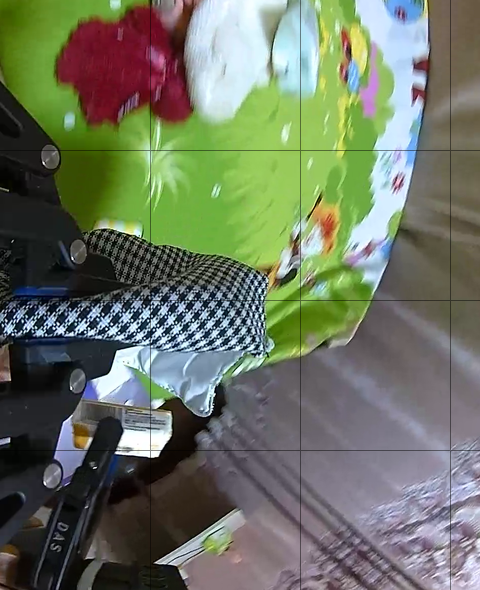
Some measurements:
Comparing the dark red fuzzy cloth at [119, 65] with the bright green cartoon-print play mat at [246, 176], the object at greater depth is the bright green cartoon-print play mat.
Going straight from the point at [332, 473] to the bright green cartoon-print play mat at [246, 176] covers 1.086 m.
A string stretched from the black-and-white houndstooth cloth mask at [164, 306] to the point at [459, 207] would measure 0.619 m.
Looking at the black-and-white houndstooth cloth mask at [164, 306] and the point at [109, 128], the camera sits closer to the black-and-white houndstooth cloth mask at [164, 306].
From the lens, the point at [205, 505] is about 1.592 m away.
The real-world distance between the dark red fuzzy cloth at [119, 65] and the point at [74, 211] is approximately 0.132 m.
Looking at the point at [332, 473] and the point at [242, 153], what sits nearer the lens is the point at [242, 153].
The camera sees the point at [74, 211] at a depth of 0.239 m.
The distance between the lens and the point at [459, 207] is 0.478 m.
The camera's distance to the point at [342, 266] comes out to 0.622 m.
